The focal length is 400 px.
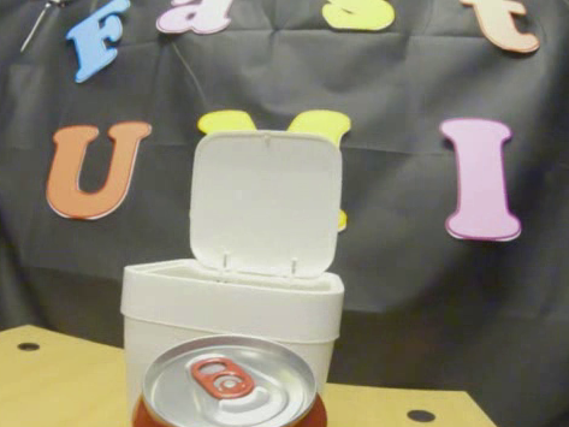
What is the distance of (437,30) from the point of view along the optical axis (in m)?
0.84

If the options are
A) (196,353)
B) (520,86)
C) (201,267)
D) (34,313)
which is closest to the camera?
(196,353)

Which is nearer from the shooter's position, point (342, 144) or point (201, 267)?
point (201, 267)

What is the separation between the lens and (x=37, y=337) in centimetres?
77.4

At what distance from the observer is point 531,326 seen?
69.0 cm

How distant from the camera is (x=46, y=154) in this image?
0.96 m

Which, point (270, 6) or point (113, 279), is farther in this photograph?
point (270, 6)

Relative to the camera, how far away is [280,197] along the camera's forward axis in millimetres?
492

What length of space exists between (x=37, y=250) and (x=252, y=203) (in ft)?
2.46

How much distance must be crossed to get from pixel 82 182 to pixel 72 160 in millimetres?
88

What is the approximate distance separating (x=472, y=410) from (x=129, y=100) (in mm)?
1182

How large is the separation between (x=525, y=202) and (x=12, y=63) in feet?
5.00

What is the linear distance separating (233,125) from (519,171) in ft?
2.17

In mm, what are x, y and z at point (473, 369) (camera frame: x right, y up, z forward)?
(434, -368, 712)

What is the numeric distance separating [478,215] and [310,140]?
45.7cm

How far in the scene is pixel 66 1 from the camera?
1067mm

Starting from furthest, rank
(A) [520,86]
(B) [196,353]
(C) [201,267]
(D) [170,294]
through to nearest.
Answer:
(A) [520,86]
(C) [201,267]
(D) [170,294]
(B) [196,353]

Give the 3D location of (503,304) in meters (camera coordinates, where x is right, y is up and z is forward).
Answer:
(0.481, -0.199, 0.712)

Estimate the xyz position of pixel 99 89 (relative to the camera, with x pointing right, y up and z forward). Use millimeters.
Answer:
(-519, 434, 980)

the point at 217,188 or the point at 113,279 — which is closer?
the point at 217,188

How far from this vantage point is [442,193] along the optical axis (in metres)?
0.77

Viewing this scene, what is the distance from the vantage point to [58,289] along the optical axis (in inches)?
34.23

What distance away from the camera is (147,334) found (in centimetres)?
30.6
